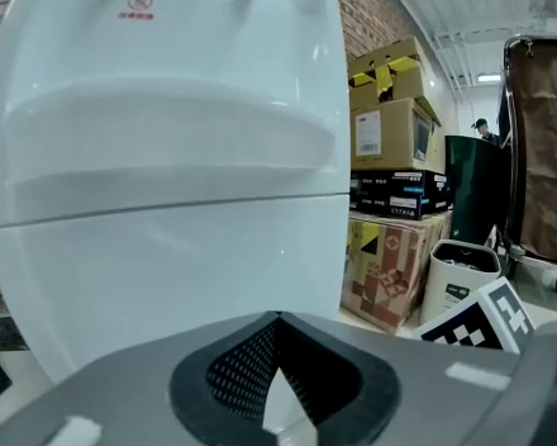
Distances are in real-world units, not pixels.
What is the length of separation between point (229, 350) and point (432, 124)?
3.054 feet

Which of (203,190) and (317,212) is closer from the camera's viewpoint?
(203,190)

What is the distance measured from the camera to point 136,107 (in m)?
0.07

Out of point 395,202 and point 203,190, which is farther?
point 395,202

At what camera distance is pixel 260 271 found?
14.3 centimetres

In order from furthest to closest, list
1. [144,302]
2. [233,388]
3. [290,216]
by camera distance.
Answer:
1. [290,216]
2. [144,302]
3. [233,388]

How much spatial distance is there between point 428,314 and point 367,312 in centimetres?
17.8

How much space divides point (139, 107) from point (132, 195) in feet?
0.15

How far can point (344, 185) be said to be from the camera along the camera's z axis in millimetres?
189

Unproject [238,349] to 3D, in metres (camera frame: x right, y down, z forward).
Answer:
(-0.016, 0.053, 0.071)

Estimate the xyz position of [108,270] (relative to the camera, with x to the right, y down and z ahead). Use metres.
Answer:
(-0.093, 0.027, 0.083)

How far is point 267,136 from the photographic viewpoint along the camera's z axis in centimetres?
12.0

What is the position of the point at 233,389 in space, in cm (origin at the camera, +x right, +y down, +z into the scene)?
(-1.9, 7.2, 6.6)

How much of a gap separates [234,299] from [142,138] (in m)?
0.12

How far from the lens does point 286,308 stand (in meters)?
0.17

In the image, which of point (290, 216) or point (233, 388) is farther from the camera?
point (290, 216)

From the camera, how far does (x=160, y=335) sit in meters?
0.10

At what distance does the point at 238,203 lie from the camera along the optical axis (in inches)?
4.81

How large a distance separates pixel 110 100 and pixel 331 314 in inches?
10.80

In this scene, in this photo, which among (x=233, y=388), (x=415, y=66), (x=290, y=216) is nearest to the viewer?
(x=233, y=388)

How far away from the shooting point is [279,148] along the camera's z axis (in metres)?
0.13

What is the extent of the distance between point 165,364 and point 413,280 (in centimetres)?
53.4

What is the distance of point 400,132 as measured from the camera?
1.665 feet
